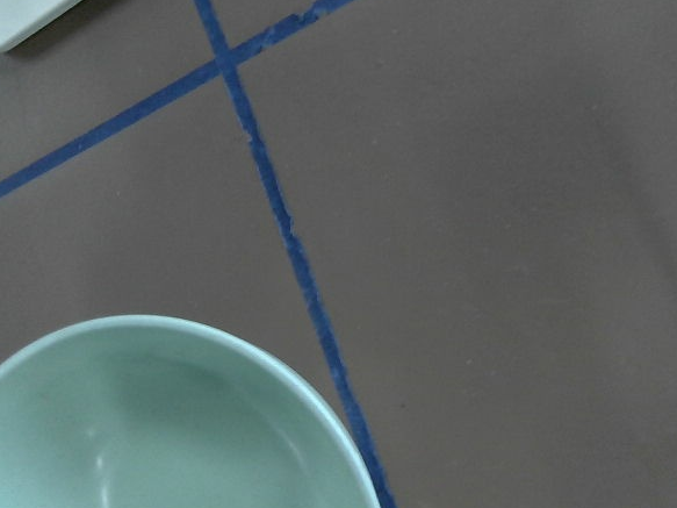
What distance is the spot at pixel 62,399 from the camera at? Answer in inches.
Roughly 7.2in.

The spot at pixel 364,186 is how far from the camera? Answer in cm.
Maybe 28.5cm.

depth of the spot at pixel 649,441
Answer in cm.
About 24.9cm.

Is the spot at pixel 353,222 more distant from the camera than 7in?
Yes

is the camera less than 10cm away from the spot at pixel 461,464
No

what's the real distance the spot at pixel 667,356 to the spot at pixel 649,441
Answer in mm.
Roughly 41mm in a straight line.

